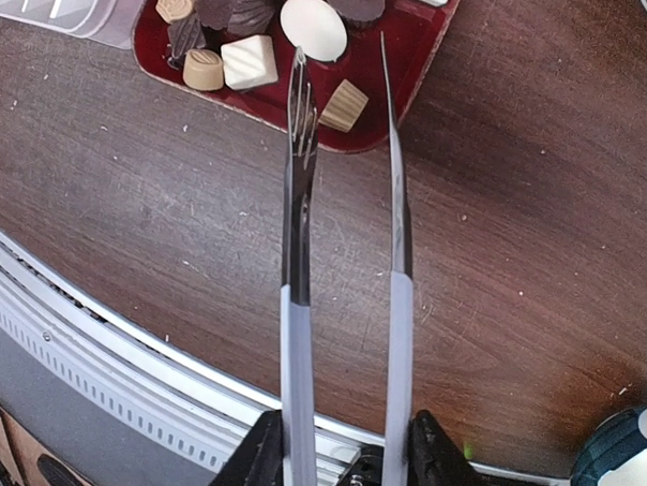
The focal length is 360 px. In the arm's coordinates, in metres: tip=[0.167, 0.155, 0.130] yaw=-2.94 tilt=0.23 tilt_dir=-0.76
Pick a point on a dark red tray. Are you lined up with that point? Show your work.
Dark red tray: pixel (415, 26)
Where the gripper would land: (372, 277)
Error right in the image ≈ 0.026 m
Error up in the image ≈ 0.141 m
Image right, in the arm's axes = (cos(yaw), sin(yaw)) = (cos(-2.94), sin(-2.94)) = (-0.980, -0.200)
Image up, in the arm's axes = (-sin(yaw), cos(yaw)) = (0.200, -0.980)
Move = error right × image right + error up × image up = 0.026 × (-0.980, -0.200) + 0.141 × (0.200, -0.980) = (0.003, -0.143) m
Goal = tip + move = (0.167, 0.155) + (0.003, -0.143) = (0.170, 0.012) m
Distance to move = √(0.003² + (-0.143)²) = 0.143 m
Lined up (within 0.02 m)? 0.143 ≥ 0.02, so no
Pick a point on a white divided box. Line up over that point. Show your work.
White divided box: pixel (98, 9)
Where the gripper would land: (372, 277)
Error right in the image ≈ -0.134 m
Error up in the image ≈ 0.160 m
Image right, in the arm's axes = (cos(yaw), sin(yaw)) = (cos(-2.94), sin(-2.94)) = (-0.980, -0.200)
Image up, in the arm's axes = (-sin(yaw), cos(yaw)) = (0.200, -0.980)
Move = error right × image right + error up × image up = -0.134 × (-0.980, -0.200) + 0.160 × (0.200, -0.980) = (0.163, -0.130) m
Goal = tip + move = (0.167, 0.155) + (0.163, -0.130) = (0.330, 0.025) m
Distance to move = √(0.163² + (-0.130)²) = 0.208 m
Already lined up (within 0.02 m)? 0.208 ≥ 0.02, so no
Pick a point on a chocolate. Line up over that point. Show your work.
Chocolate: pixel (255, 9)
Where the gripper would land: (372, 277)
Error right in the image ≈ -0.053 m
Error up in the image ≈ 0.149 m
Image right, in the arm's axes = (cos(yaw), sin(yaw)) = (cos(-2.94), sin(-2.94)) = (-0.980, -0.200)
Image up, in the arm's axes = (-sin(yaw), cos(yaw)) = (0.200, -0.980)
Move = error right × image right + error up × image up = -0.053 × (-0.980, -0.200) + 0.149 × (0.200, -0.980) = (0.082, -0.135) m
Goal = tip + move = (0.167, 0.155) + (0.082, -0.135) = (0.249, 0.020) m
Distance to move = √(0.082² + (-0.135)²) = 0.158 m
Already lined up (within 0.02 m)? 0.158 ≥ 0.02, so no
